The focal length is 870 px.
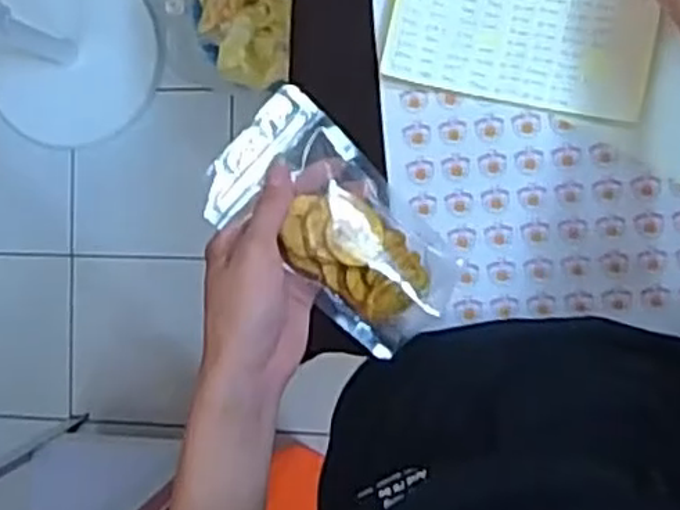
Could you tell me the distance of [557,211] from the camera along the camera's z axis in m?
0.722

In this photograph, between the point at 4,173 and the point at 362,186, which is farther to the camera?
the point at 4,173

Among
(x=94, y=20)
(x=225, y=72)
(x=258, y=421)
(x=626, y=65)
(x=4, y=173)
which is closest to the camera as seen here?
(x=258, y=421)

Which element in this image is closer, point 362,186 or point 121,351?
point 362,186

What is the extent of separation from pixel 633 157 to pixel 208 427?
0.416 meters

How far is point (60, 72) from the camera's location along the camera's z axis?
154.5cm

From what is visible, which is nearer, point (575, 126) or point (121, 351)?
point (575, 126)

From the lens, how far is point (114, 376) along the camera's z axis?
1618 mm

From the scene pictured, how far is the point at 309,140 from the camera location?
0.550 m

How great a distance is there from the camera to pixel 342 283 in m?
0.557

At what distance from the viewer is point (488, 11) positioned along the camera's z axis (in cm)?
71.4

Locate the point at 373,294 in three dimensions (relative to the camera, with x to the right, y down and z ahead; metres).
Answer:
(0.021, 0.025, 0.558)

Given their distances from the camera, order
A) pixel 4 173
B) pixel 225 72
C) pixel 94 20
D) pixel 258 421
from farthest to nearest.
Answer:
pixel 4 173 > pixel 94 20 > pixel 225 72 > pixel 258 421

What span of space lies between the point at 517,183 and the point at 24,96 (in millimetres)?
1146

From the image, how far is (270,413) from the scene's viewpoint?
1.719ft

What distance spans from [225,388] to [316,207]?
0.414 feet

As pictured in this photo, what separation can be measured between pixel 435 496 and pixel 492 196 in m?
0.343

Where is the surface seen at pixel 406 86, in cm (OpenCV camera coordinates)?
(5.6, -14.1, 72.8)

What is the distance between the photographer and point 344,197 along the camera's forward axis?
55.2 centimetres

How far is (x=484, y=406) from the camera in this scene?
1.716ft

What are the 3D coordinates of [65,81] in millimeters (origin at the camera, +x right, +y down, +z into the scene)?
(-493, -313, 1549)

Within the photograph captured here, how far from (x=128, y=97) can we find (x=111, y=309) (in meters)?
0.386

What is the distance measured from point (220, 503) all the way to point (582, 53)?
0.446 m
